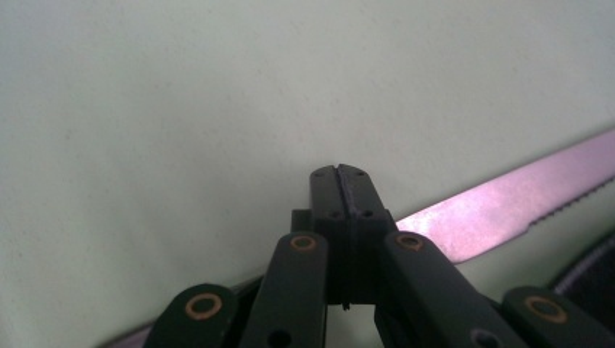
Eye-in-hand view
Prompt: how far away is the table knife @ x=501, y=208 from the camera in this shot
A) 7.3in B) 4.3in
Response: B

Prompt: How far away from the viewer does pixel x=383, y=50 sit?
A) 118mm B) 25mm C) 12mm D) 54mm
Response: A

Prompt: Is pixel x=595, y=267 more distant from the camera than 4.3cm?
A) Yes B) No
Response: A

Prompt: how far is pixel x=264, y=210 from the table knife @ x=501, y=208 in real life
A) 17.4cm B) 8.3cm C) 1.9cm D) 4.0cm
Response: B

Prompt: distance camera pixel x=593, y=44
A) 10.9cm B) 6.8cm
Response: A

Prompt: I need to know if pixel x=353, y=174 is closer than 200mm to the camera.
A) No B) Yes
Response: B

